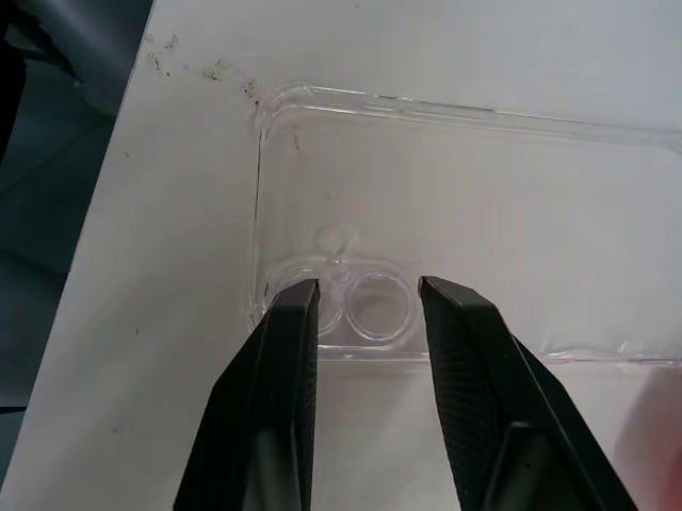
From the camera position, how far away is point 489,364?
65mm

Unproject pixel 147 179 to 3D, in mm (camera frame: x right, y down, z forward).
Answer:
(-53, -21, 118)

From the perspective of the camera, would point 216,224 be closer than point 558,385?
No

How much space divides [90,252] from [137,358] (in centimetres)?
3.0

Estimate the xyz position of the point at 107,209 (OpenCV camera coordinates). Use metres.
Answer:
(-0.062, -0.012, 0.112)

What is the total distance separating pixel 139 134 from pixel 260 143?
0.04 m

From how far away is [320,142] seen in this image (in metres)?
0.13

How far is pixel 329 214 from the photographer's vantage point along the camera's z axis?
12.1 centimetres

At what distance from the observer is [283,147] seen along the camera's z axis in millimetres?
125

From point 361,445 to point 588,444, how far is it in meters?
0.05

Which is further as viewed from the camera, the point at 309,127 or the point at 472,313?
the point at 309,127

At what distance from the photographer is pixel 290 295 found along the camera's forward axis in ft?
0.28

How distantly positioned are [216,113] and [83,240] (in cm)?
5.3

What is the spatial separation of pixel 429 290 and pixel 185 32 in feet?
0.37

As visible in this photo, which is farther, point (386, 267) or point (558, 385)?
point (386, 267)

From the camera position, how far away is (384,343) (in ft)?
0.36

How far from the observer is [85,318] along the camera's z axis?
102mm

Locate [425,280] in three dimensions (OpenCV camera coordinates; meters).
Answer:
(0.021, 0.006, 0.096)

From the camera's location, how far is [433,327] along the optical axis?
89mm

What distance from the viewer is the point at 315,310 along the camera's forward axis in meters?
0.09
